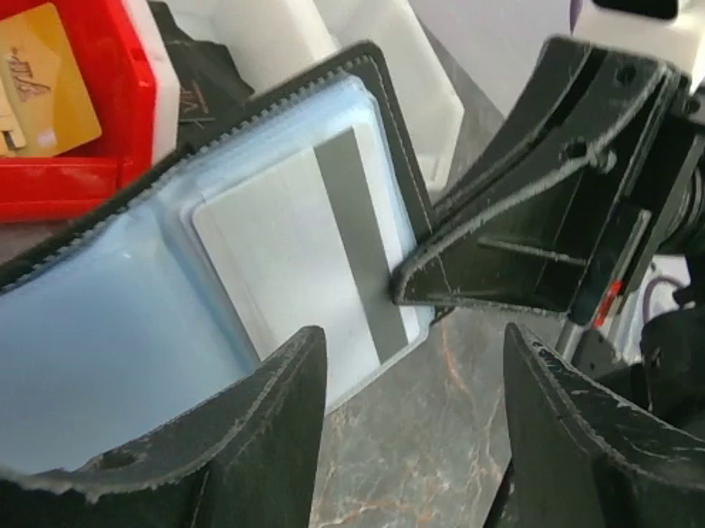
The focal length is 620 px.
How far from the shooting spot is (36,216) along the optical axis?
0.305m

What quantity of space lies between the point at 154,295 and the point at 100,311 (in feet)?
0.040

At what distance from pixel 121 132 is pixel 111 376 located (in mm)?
195

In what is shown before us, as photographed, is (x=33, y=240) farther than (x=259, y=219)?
Yes

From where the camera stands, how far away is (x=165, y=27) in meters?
0.426

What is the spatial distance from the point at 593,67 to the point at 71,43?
0.274m

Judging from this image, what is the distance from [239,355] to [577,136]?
0.457 feet

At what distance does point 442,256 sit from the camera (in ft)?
0.679

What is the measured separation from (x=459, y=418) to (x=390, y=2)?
33.7cm

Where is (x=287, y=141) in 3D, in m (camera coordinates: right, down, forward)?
(-0.016, -0.031, 0.160)

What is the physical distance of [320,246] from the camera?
17.7cm

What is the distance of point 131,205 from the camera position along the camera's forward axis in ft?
0.485

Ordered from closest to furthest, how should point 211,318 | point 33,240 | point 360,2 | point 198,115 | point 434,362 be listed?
point 211,318 → point 33,240 → point 198,115 → point 434,362 → point 360,2

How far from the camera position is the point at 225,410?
9.5cm

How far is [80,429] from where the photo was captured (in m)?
0.158

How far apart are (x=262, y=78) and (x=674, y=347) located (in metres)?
0.338

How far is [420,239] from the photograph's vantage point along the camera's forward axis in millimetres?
208

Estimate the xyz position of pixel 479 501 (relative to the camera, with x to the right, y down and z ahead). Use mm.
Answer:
(88, 164, 414)

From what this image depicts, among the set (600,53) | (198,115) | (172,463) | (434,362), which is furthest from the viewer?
(434,362)

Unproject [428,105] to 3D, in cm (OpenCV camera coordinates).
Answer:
(6.1, -12.5, 48.2)

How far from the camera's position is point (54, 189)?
30.3 cm

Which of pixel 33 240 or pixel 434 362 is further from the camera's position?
pixel 434 362

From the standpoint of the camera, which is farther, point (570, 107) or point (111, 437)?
point (570, 107)
